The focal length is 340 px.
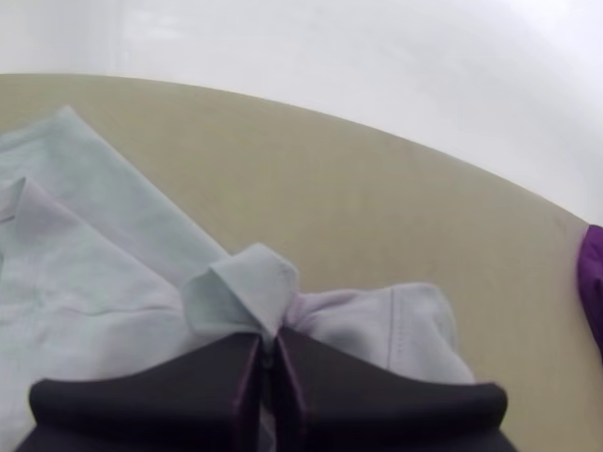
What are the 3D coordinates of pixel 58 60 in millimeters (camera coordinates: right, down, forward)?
(-307, -225, 321)

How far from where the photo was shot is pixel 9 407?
0.098 meters

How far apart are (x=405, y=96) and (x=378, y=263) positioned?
293 mm

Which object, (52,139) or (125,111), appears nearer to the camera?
(52,139)

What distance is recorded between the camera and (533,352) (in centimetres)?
24.4

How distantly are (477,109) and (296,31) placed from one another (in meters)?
0.284

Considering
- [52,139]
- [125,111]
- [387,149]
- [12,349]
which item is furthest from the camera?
[387,149]

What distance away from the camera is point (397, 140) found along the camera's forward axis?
0.329 metres

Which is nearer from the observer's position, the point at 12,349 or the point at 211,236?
the point at 12,349

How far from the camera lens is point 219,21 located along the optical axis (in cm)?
32.9

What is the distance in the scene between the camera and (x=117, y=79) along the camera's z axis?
252mm

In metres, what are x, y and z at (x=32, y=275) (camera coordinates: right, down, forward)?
(-0.144, 0.025, 0.139)

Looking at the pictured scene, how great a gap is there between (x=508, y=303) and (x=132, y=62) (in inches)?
19.33

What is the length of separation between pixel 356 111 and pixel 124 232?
1.171 ft

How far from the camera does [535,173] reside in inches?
21.33

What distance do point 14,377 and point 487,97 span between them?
0.579 m

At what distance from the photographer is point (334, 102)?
43.2 centimetres

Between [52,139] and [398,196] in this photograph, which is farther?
[398,196]

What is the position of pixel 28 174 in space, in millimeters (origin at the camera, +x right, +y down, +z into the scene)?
(-182, -38, 173)

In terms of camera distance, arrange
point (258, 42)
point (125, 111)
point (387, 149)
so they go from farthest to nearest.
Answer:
point (258, 42) > point (387, 149) > point (125, 111)

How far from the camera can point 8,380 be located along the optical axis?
10.6 centimetres

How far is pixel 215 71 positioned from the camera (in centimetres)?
38.1

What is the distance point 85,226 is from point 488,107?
0.517 meters
